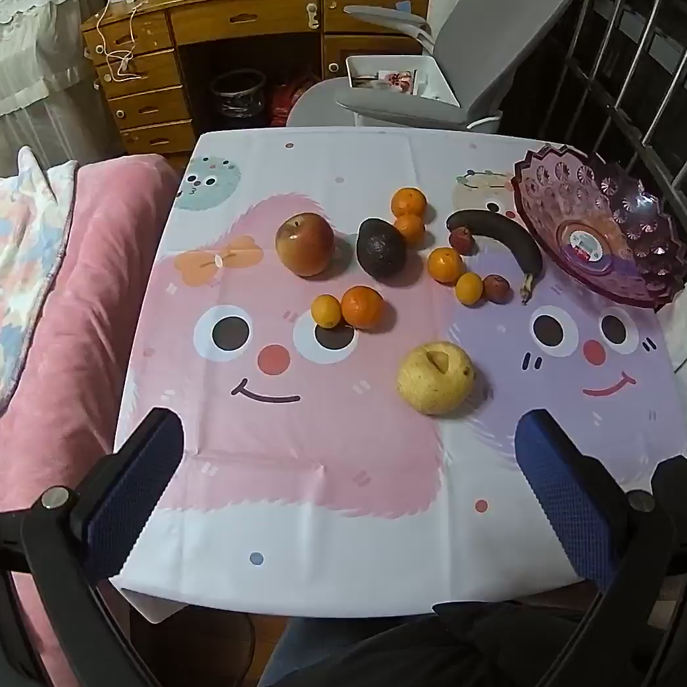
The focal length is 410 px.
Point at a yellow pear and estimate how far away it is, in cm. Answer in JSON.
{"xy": [436, 378], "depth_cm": 34.2}
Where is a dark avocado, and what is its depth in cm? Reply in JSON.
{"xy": [380, 248], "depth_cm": 42.1}
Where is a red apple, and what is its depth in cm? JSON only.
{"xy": [305, 243], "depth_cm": 42.4}
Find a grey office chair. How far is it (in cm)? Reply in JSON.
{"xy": [479, 44], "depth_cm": 71.0}
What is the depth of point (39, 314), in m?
0.571
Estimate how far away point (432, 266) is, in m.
0.443
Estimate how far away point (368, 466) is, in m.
0.353
